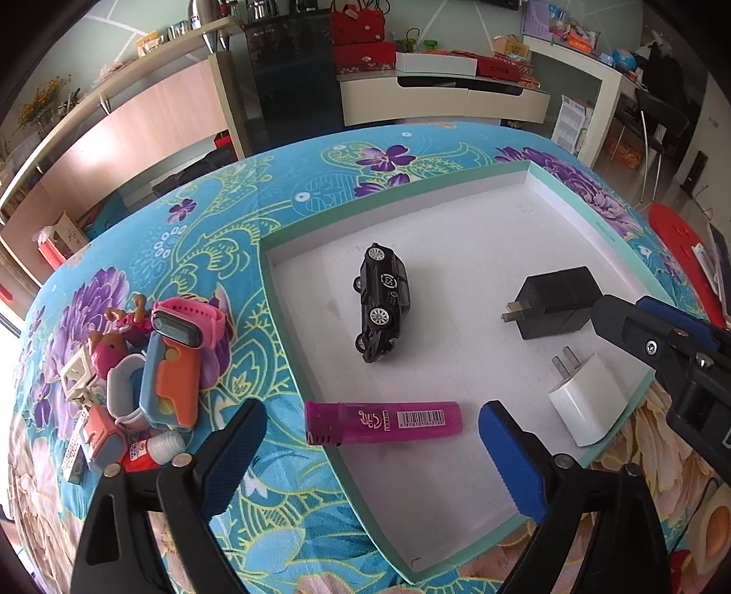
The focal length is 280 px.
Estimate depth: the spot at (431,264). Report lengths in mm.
It's roughly 202 mm from the lens.
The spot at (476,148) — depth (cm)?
29.2 cm or so.
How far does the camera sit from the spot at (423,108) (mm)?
About 1043 mm.
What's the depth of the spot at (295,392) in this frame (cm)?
About 16.2 cm from the camera.
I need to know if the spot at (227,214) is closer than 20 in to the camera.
yep
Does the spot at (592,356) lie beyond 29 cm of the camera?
nope
